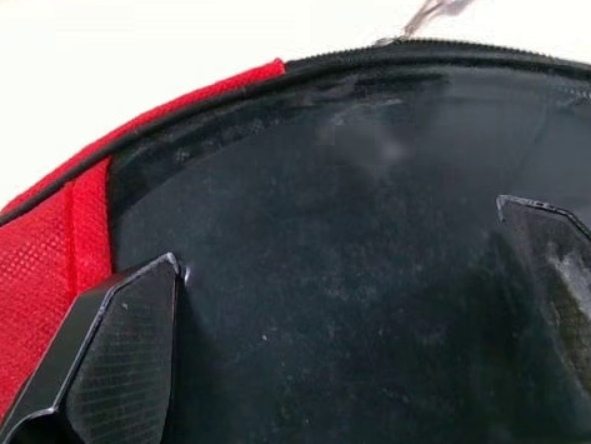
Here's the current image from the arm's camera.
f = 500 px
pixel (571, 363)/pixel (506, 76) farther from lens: pixel (506, 76)
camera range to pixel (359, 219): 11.1 cm
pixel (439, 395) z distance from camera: 9.5 cm
